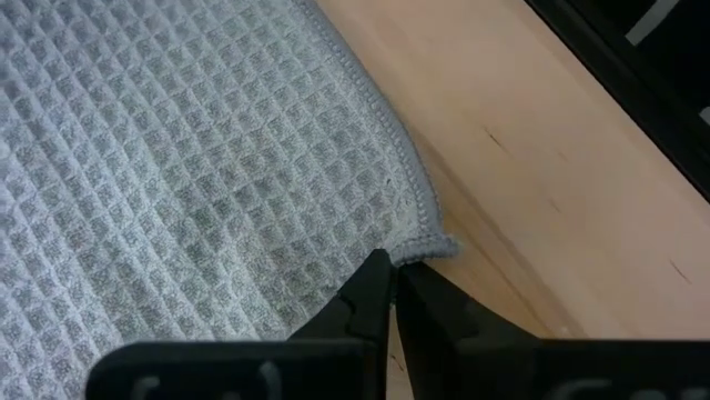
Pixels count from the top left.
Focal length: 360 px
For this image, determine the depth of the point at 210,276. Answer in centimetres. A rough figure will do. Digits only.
12

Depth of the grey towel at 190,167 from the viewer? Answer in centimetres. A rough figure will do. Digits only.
12

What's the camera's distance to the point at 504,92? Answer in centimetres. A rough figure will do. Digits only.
13

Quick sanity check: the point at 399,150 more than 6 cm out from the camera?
yes

